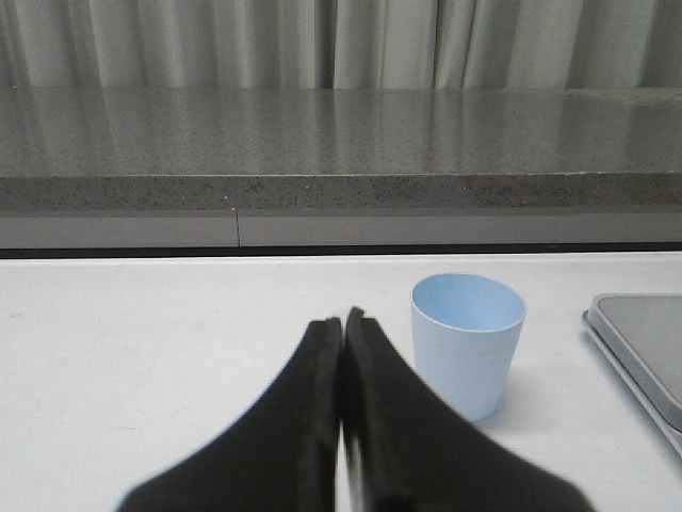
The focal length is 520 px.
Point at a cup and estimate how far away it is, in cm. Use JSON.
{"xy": [467, 315], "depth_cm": 39.5}
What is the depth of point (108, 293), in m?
0.515
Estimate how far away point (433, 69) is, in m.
1.155
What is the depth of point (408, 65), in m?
1.138
